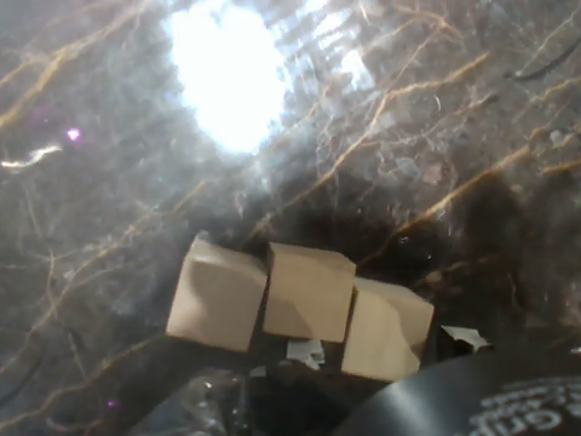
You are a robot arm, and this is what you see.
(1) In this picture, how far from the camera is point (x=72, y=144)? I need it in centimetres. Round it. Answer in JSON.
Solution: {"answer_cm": 21}
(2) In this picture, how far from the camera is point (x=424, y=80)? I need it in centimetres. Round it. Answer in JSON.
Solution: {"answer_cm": 22}
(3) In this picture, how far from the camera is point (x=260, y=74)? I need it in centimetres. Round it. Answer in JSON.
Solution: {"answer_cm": 21}
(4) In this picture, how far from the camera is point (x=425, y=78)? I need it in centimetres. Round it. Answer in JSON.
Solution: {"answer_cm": 22}
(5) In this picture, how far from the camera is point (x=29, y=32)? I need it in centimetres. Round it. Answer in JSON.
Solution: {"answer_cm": 20}
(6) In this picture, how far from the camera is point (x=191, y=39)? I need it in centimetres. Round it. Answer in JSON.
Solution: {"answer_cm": 21}
